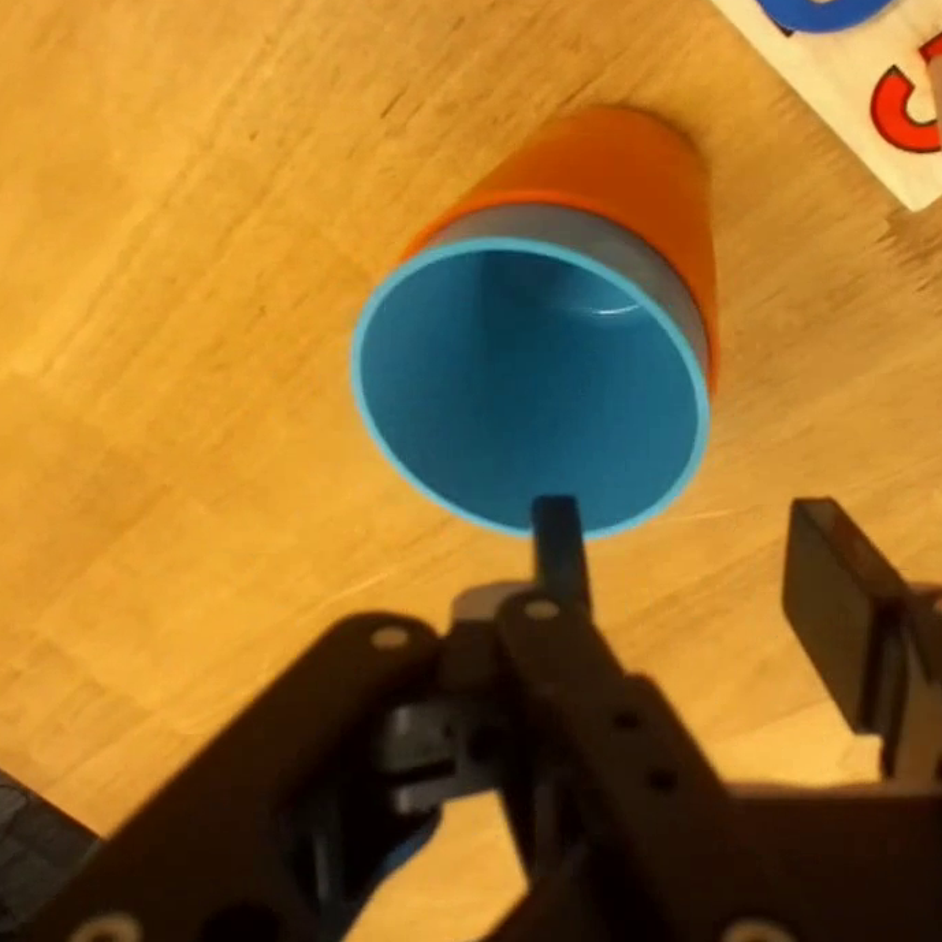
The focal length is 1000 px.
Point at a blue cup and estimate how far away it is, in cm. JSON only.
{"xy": [531, 345], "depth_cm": 29.1}
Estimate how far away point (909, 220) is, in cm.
27.3
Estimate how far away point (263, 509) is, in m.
0.407
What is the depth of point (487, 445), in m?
0.260
